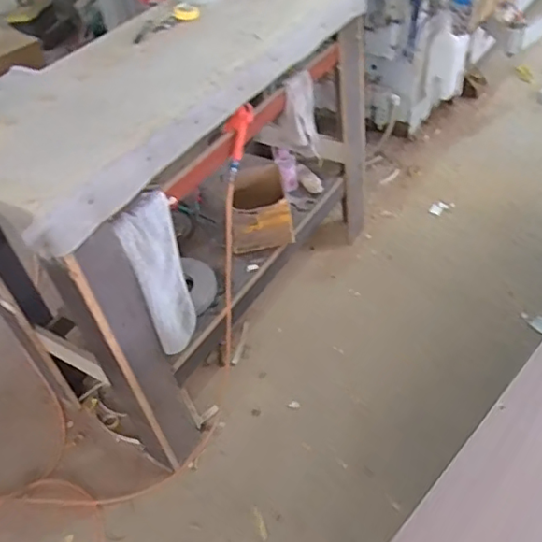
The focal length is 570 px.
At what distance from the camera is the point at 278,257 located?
70.13 inches

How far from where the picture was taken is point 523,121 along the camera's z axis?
8.703ft

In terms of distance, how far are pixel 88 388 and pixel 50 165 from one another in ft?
3.411

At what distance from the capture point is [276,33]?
1426 millimetres

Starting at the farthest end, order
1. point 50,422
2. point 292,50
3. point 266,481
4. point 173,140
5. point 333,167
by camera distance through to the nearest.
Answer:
point 333,167
point 50,422
point 266,481
point 292,50
point 173,140

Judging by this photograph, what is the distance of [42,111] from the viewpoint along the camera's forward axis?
122.0 cm

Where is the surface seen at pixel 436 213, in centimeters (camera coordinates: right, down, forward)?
(67.8, -23.5, 233.2)

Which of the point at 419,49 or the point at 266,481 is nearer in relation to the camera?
the point at 266,481

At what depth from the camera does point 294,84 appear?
152.2 cm

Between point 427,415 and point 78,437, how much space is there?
106.3cm

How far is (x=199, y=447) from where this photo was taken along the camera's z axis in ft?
5.480

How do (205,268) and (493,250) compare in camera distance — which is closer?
(205,268)

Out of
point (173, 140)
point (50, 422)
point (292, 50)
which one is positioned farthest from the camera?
point (50, 422)

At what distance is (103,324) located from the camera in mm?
1200

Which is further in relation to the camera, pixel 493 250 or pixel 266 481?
pixel 493 250

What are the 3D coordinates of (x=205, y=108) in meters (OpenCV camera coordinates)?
(-0.144, -0.354, 1.244)

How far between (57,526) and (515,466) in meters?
1.263

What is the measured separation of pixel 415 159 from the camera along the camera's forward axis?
2599 millimetres

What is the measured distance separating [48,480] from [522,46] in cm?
233.2

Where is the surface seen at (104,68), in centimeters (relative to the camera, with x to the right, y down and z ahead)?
(-40.6, -49.2, 138.8)

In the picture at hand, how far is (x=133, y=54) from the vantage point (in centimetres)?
142.7

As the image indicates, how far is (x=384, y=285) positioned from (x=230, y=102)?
3.424ft

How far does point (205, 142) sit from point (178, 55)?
254 mm
